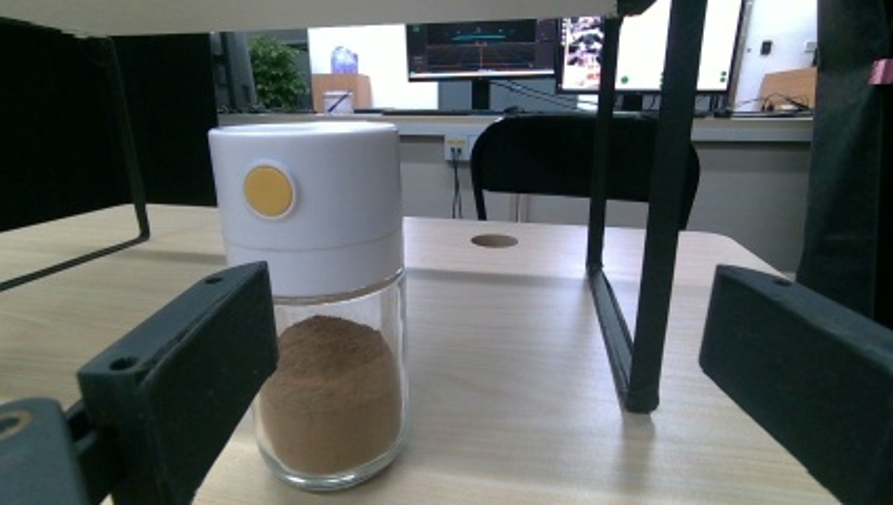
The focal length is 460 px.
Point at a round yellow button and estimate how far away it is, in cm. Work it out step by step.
Location: (268, 184)
Endpoints: (269, 167), (269, 215)
Size in the image = 215 − 167 = 48 px
True size ≈ 1.4 cm
Distance = focal length × true size ÷ size in the image = 460 × 1.4 ÷ 48 = 13.4 cm
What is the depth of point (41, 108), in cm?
127.9
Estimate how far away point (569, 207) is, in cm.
151.2
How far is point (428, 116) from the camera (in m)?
1.592
